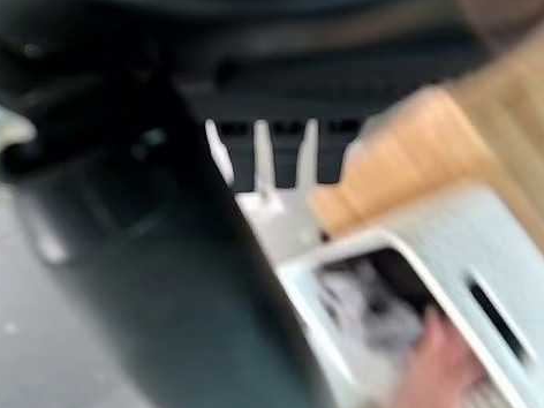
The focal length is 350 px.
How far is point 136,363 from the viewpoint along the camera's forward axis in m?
0.076

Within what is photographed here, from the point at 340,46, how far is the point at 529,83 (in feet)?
1.496

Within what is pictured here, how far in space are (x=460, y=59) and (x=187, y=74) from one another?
46 mm

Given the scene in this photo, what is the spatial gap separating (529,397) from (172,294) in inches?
14.95

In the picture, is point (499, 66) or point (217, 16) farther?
point (499, 66)

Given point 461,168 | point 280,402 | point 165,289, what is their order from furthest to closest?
point 461,168 → point 280,402 → point 165,289

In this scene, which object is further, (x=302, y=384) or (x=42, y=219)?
(x=302, y=384)

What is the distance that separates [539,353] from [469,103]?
257mm

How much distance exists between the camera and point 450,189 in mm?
394

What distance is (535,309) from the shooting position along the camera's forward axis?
0.338 metres

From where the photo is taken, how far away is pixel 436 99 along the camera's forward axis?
36.5 cm

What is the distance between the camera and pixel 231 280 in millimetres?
74

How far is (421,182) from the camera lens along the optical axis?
1.426ft

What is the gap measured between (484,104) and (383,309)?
0.995 feet

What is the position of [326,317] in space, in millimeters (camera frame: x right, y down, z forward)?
(95, 197, 607)

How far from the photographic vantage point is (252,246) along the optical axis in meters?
0.080

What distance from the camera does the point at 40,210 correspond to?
5.9 centimetres

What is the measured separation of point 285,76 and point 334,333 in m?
0.604

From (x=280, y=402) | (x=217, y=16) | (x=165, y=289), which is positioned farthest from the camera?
(x=280, y=402)

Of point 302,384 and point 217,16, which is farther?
point 302,384

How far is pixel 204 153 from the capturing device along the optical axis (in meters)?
0.070

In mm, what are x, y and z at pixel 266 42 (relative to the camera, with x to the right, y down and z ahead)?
(-1, -24, 52)

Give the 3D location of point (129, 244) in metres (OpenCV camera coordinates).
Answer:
(-0.025, 0.007, 0.063)
